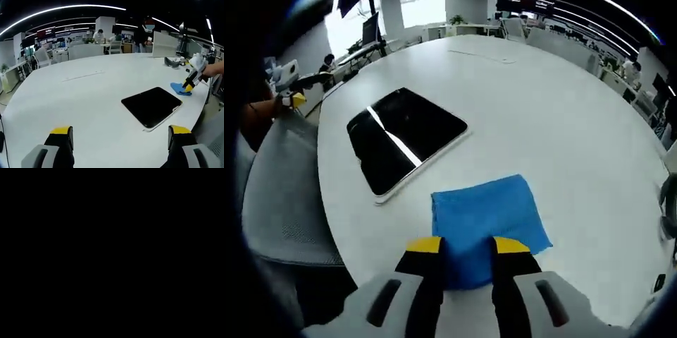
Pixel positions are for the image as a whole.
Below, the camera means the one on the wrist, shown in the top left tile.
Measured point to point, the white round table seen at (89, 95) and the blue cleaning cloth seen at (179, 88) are 18.4 inches apart.
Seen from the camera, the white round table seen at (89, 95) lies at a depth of 16.9 inches.
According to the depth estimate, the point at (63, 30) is 173.6 inches from the camera.
